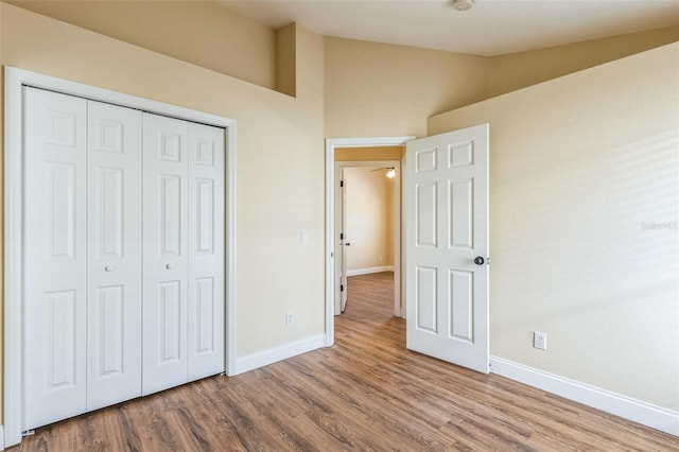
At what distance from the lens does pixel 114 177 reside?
2.25 metres

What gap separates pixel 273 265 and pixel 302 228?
0.47 meters

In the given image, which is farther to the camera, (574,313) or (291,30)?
(291,30)

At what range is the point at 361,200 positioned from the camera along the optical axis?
8.27m

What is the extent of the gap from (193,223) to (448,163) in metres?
2.20

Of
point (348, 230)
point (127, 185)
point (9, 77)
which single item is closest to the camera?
point (9, 77)

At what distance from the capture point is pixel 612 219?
2238mm

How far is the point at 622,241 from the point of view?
2.20m

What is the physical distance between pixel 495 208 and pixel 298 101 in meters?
2.04

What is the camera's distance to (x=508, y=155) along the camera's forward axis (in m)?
2.75

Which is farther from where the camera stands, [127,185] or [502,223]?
[502,223]

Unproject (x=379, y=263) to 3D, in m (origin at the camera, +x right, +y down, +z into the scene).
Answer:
(1.01, 0.96, 8.62)

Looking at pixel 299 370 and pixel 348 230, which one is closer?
pixel 299 370

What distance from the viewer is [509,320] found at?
2746mm

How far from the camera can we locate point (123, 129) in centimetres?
228

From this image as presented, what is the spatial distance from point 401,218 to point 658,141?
2793 millimetres

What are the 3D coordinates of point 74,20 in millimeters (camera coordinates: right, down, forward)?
(-1725, -1338, 2207)

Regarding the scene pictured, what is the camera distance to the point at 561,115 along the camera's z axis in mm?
2459

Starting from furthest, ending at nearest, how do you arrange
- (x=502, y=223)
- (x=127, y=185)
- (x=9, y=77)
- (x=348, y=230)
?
(x=348, y=230), (x=502, y=223), (x=127, y=185), (x=9, y=77)

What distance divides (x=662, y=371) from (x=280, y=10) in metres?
3.80

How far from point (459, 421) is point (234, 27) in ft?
11.7

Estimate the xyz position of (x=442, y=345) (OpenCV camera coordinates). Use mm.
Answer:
(940, 1084, 3076)

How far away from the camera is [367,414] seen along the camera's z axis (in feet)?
7.29
